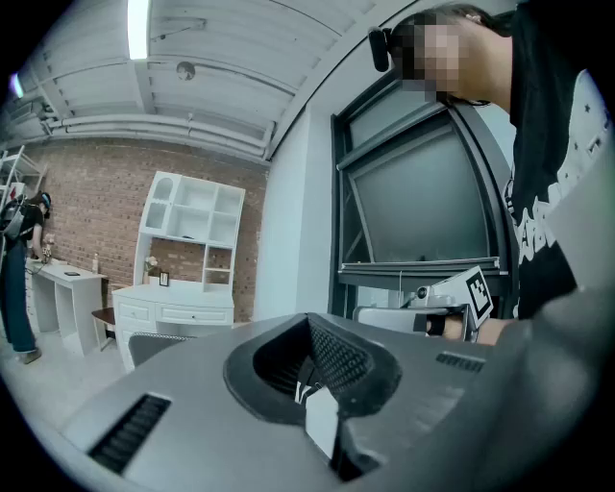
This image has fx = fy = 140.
camera proximity the spot at (276, 165) vs the spot at (301, 203): the spot at (301, 203)
dist the spot at (201, 197) to the spot at (346, 300): 1.84 meters
depth at the spot at (258, 170): 1.95 meters
distance from camera to the spot at (201, 197): 1.45 meters
